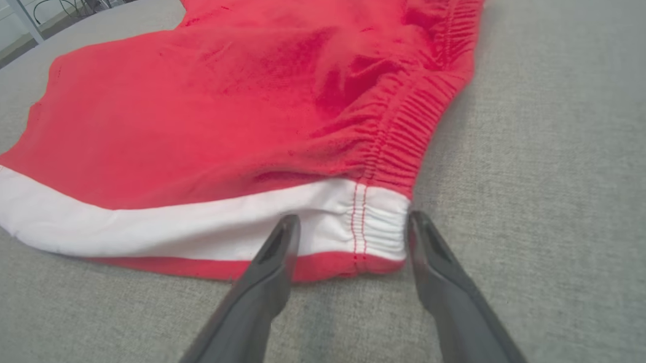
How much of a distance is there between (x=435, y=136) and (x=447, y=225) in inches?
1.68

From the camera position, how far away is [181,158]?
0.518ft

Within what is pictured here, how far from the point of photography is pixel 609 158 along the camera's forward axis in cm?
10.3

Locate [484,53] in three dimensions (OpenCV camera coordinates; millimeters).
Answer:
(88, -69, 154)

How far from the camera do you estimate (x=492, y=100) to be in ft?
0.44

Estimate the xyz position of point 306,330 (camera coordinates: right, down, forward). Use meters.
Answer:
(-0.005, 0.052, 0.108)

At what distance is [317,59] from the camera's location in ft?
0.48

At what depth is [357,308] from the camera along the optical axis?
0.11 meters

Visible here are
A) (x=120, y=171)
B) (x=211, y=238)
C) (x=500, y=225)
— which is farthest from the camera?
(x=120, y=171)

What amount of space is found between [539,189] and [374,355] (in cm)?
8.3

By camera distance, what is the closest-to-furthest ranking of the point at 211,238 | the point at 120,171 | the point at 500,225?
the point at 500,225 < the point at 211,238 < the point at 120,171

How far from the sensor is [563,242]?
3.71 inches

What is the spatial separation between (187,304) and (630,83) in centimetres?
21.4

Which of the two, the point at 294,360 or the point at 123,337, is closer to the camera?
the point at 294,360

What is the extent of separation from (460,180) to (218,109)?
0.13 meters

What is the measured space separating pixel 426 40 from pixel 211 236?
13.9 cm

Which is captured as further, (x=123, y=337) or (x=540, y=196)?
(x=123, y=337)

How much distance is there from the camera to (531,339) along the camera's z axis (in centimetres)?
8.5

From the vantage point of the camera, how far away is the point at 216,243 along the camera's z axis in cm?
12.9

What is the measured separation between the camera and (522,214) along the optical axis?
0.337ft

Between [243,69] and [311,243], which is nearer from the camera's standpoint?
[311,243]

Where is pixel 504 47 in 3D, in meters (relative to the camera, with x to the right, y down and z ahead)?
(0.099, -0.073, 0.153)

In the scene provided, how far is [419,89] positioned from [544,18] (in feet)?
0.40
